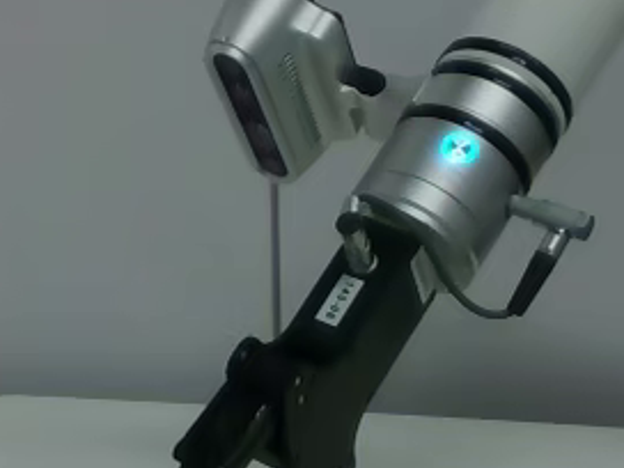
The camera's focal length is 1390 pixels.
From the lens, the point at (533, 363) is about 83.8 cm away.
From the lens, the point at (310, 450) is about 52.0 cm away.
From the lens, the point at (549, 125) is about 54.2 cm away.
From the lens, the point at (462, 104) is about 53.5 cm away.
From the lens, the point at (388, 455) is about 76.4 cm away.
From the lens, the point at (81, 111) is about 85.2 cm away.
